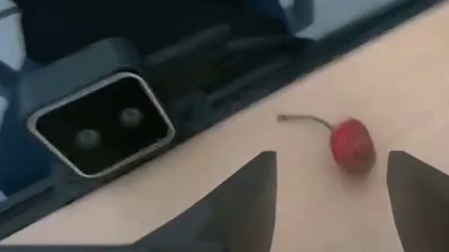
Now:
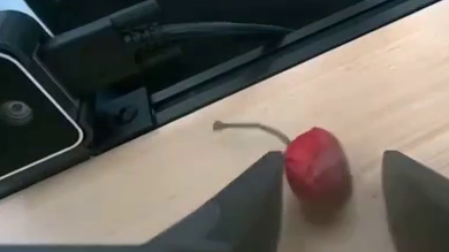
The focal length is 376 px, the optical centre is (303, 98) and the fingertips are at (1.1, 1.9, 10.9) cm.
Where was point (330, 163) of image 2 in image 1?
[361, 143]
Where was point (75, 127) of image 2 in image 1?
[168, 125]
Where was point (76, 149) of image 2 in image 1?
[164, 142]
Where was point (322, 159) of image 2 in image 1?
[356, 140]
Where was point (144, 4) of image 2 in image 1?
[217, 28]
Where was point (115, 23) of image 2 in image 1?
[203, 44]
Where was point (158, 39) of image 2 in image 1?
[225, 54]
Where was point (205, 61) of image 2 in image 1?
[248, 66]
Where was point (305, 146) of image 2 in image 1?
[344, 132]
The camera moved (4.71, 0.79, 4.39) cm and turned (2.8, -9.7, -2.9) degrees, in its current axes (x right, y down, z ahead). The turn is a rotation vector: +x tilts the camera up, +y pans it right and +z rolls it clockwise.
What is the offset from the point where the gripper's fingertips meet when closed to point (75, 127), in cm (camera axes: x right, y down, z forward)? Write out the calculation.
Match in image 1: (168, 125)
Lens distortion: small
Without the rotation = (168, 125) rotated by (-2.8, 9.7, 2.9) degrees = (234, 137)
Disparity in x = 234 − 75 = 159 px
Pixels from centre = 234 − 303 = -69 px
Depth = (focal length × move right − pixels from centre × move ahead) ÷ disparity = (376 × 4.71 − (-69) × 4.39) ÷ 159 = (1770.96 − (-302.91)) ÷ 159 = 2073.87 ÷ 159 = 13.0 cm
Right of the camera = (x − centre x) × depth ÷ focal length = (75 − 303) × 13.0 ÷ 376 = -7.9 cm
Down from the camera = (y − centre y) × depth ÷ focal length = (127 − 98) × 13.0 ÷ 376 = 1.0 cm
From the fingertips = (right, down, depth) − fingertips = (-7.9, 1.0, 13.0) − (1.1, 1.9, 10.9) = (-9.0, -0.9, 2.1) cm
Between the fingers? no
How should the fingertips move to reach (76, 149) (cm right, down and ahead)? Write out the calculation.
Match in image 1: (164, 142)
Lens distortion: small
Without the rotation = (164, 142) rotated by (-2.8, 9.7, 2.9) degrees = (230, 153)
Disparity in x = 230 − 76 = 154 px
Pixels from centre = 230 − 303 = -73 px
Depth = (focal length × move right − pixels from centre × move ahead) ÷ disparity = (376 × 4.71 − (-73) × 4.39) ÷ 154 = (1770.96 − (-320.47)) ÷ 154 = 2091.43 ÷ 154 = 13.6 cm
Right of the camera = (x − centre x) × depth ÷ focal length = (76 − 303) × 13.6 ÷ 376 = -8.2 cm
Down from the camera = (y − centre y) × depth ÷ focal length = (149 − 98) × 13.6 ÷ 376 = 1.8 cm
From the fingertips = (right, down, depth) − fingertips = (-8.2, 1.8, 13.6) − (1.1, 1.9, 10.9) = (-9.3, -0.1, 2.7) cm
Between the fingers? no
